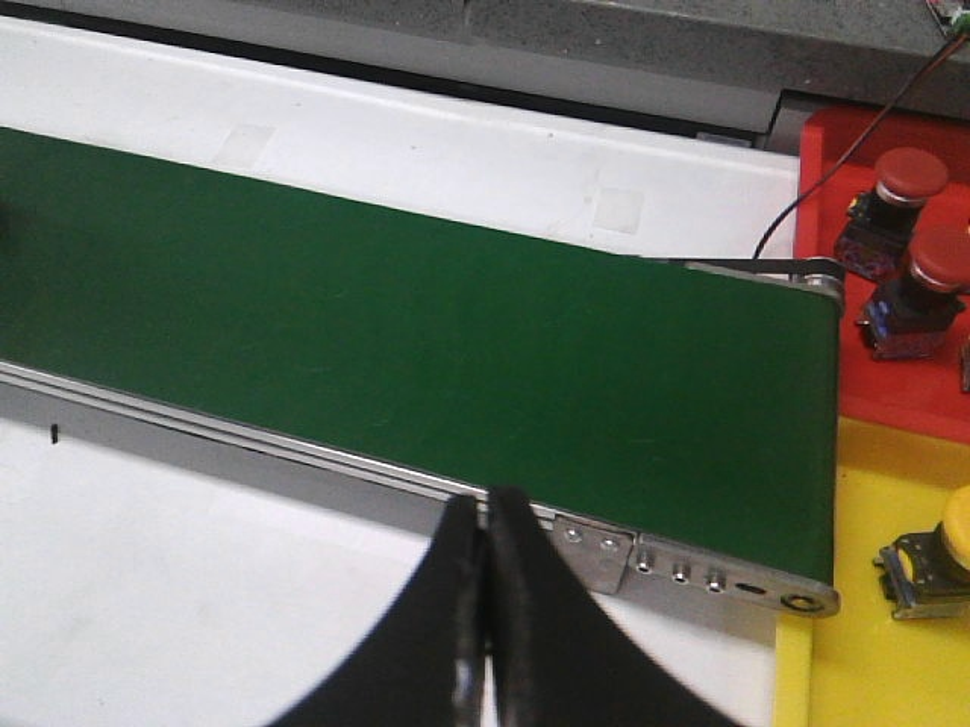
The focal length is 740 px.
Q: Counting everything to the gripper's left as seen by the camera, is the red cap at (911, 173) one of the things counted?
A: no
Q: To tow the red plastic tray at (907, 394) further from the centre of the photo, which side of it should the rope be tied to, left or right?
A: right
